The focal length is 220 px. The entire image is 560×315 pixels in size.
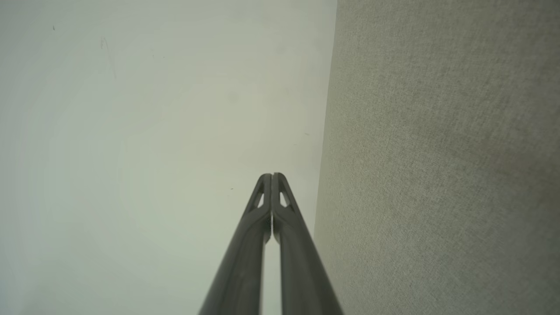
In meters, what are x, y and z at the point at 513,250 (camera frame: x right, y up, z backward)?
(0.127, -0.041, -0.111)

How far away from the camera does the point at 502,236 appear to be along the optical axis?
4.59 inches

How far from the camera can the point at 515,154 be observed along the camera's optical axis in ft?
0.355

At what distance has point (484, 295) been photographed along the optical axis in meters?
0.126

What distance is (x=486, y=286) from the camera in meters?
0.125

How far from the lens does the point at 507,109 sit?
11.2 centimetres

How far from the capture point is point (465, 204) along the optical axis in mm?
140

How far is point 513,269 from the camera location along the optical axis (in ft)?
0.362

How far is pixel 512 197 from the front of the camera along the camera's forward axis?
11.1 centimetres

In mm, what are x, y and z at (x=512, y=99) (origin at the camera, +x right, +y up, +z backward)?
(125, 40, -109)

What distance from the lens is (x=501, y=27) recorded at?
11.0 centimetres
